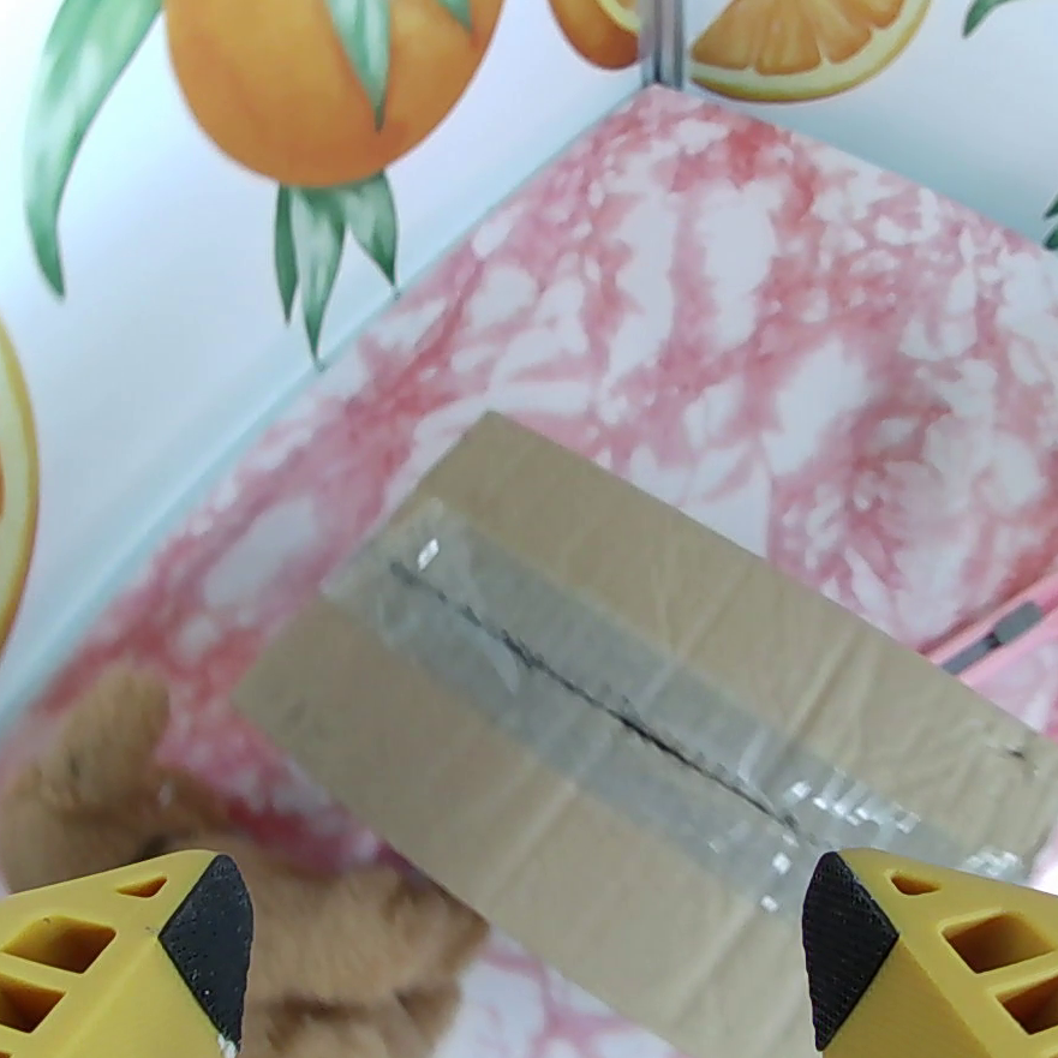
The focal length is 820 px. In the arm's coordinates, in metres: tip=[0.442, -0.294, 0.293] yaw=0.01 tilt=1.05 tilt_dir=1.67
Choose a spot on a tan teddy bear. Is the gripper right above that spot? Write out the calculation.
Tan teddy bear: pixel (359, 956)
Where the gripper would land: (555, 920)
Gap right in the image ≈ -0.068 m
Gap up in the image ≈ -0.010 m
Image right, in the arm's axes = (cos(yaw), sin(yaw)) = (cos(0.01), sin(0.01)) = (1.000, 0.010)
Image up, in the arm's axes = (-sin(yaw), cos(yaw)) = (-0.010, 1.000)
Move = gap right × image right + gap up × image up = -0.068 × (1.000, 0.010) + (-0.010) × (-0.010, 1.000) = (-0.068, -0.011) m
Target = tip + move = (0.442, -0.294) + (-0.068, -0.011) = (0.374, -0.305) m
Length of the move = √((-0.068)² + (-0.011)²) = 0.069 m
Lined up (within 0.02 m)? 0.069 ≥ 0.02, so no
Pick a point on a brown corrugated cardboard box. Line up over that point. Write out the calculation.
Brown corrugated cardboard box: pixel (621, 734)
Where the gripper would land: (555, 920)
Gap right in the image ≈ 0.020 m
Gap up in the image ≈ 0.052 m
Image right, in the arm's axes = (cos(yaw), sin(yaw)) = (cos(0.01), sin(0.01)) = (1.000, 0.010)
Image up, in the arm's axes = (-sin(yaw), cos(yaw)) = (-0.010, 1.000)
Move = gap right × image right + gap up × image up = 0.020 × (1.000, 0.010) + 0.052 × (-0.010, 1.000) = (0.019, 0.052) m
Target = tip + move = (0.442, -0.294) + (0.019, 0.052) = (0.461, -0.242) m
Length of the move = √(0.019² + 0.052²) = 0.055 m
Lined up before the move (within 0.02 m)? 0.055 ≥ 0.02, so no
